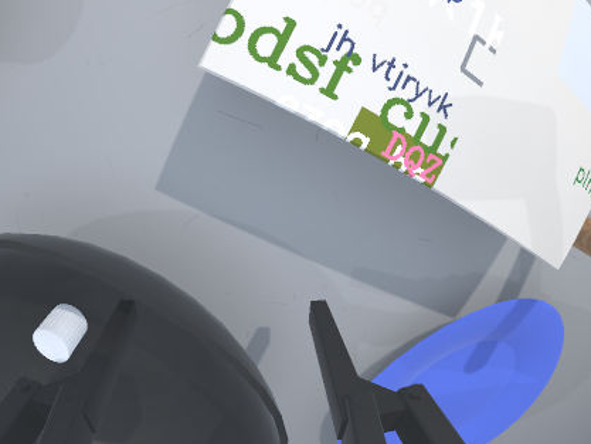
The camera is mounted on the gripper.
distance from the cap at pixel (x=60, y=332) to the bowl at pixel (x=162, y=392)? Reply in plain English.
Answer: It comes to 0.071 m.
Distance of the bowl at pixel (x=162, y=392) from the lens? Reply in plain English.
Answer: 0.175 m, roughly.
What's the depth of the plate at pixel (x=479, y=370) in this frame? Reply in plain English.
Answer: Somewhere near 0.198 m.
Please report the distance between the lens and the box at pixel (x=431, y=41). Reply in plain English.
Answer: 0.084 m.
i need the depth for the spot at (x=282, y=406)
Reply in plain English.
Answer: About 0.192 m from the camera.
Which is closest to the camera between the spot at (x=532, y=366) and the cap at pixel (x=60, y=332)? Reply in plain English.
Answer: The nearer one is the cap at pixel (x=60, y=332).
